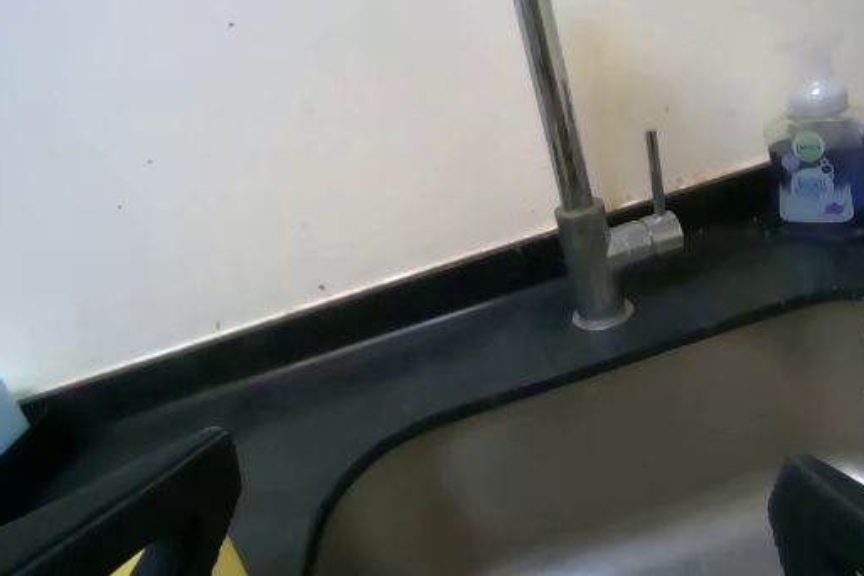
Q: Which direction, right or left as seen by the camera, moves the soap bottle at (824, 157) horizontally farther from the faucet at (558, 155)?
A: Right
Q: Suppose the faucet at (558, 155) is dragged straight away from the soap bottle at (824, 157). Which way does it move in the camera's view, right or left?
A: Left
